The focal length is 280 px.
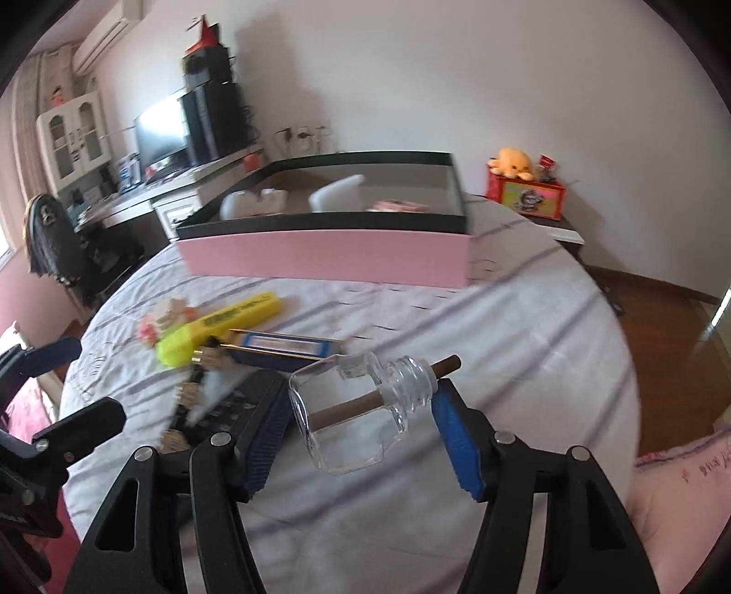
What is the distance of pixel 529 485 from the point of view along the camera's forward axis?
0.052 metres

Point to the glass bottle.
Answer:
(361, 406)

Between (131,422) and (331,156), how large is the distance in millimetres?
404

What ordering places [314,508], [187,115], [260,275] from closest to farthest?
[314,508] < [260,275] < [187,115]

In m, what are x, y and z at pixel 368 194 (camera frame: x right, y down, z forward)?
(0.012, -0.162, 0.363)

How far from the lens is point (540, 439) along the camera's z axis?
4.30 inches

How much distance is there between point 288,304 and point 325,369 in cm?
11.3

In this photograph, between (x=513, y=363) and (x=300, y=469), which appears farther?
(x=513, y=363)

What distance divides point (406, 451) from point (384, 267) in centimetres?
13.4

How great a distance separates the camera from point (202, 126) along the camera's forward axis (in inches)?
33.78

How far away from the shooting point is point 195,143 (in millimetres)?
903

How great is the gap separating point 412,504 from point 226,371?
0.136 meters

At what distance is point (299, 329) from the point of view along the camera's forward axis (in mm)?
190

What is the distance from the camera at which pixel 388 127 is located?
105.9cm

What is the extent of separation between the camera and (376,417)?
0.316ft

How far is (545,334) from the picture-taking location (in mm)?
158

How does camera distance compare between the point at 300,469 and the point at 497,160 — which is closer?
the point at 300,469

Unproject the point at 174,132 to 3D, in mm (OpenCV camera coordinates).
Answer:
(-994, -970, 1031)
